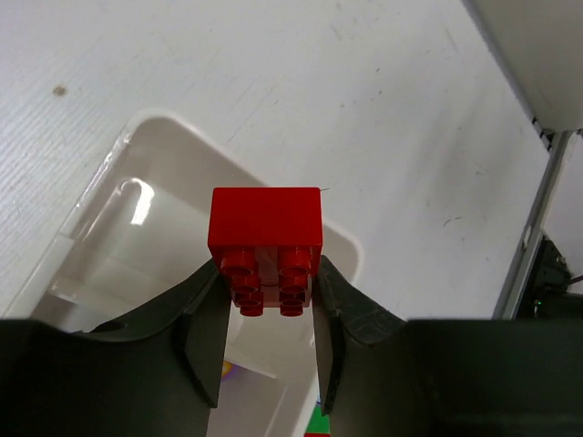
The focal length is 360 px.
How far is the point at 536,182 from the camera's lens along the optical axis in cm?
51.0

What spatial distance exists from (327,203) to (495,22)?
42.2 cm

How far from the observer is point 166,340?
70mm

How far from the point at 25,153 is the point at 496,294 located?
1.643 ft

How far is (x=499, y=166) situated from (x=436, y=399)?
0.505m

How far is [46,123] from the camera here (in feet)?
0.672

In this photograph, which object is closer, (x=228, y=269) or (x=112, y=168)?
(x=228, y=269)

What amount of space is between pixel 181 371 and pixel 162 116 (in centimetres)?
10.8

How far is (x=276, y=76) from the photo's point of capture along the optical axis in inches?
11.23

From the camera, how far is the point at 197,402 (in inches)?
3.71

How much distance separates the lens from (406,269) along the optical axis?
36.0cm

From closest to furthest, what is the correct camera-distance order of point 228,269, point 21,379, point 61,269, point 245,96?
1. point 21,379
2. point 228,269
3. point 61,269
4. point 245,96

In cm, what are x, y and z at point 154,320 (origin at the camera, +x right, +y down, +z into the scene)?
(-2.9, 2.2, 7.9)

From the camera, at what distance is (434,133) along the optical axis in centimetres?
38.7

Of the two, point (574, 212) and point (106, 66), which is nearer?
point (106, 66)

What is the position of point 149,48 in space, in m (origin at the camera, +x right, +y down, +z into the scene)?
(-0.089, -0.115, 0.235)

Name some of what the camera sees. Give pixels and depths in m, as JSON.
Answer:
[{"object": "single red brick", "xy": [266, 232], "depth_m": 0.098}]

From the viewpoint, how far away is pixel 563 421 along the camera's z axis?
1.10 inches
